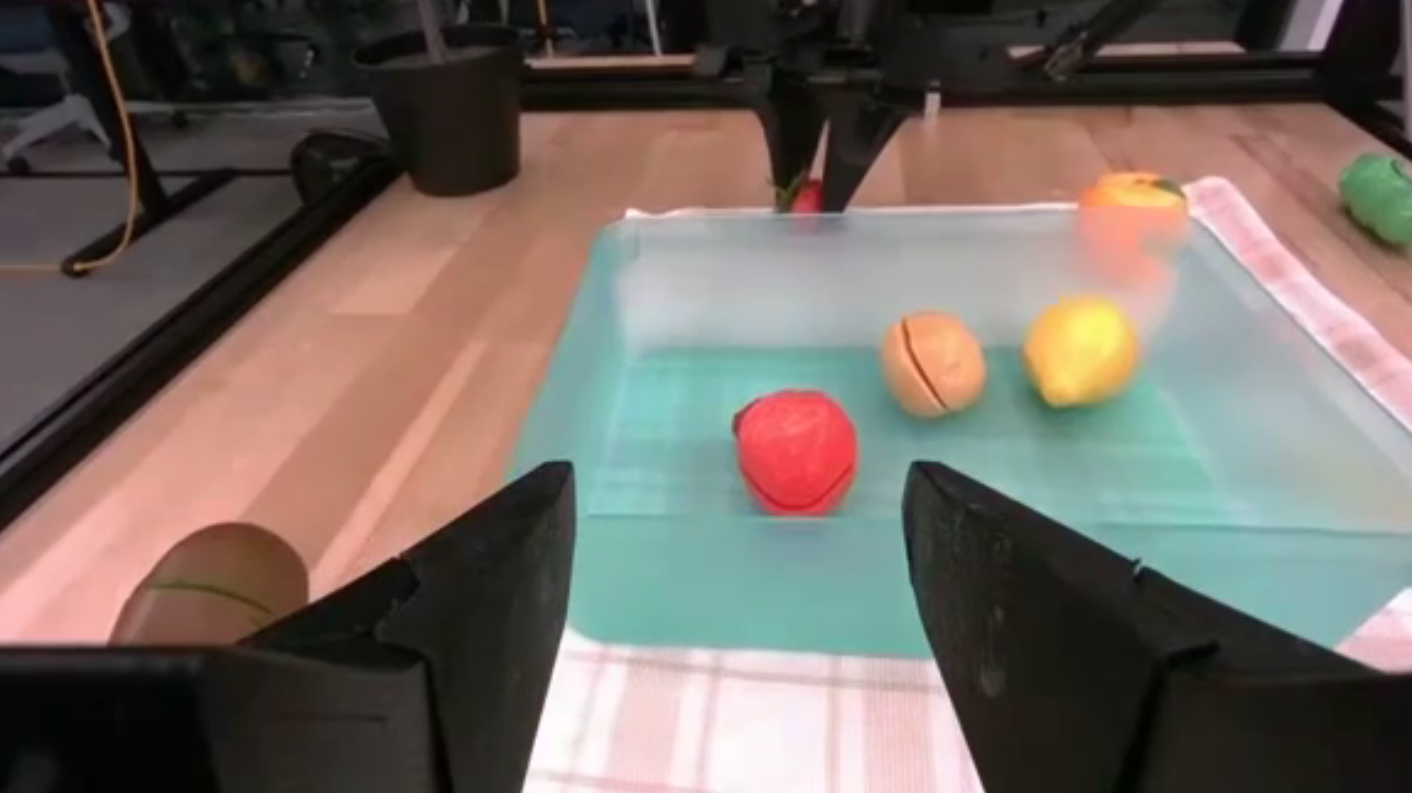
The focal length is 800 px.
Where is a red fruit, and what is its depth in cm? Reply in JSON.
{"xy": [794, 445], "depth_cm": 27.3}
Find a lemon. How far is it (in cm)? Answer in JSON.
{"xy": [1079, 352], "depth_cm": 31.3}
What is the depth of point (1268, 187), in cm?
50.6
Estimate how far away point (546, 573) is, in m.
0.089
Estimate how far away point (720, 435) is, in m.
0.342
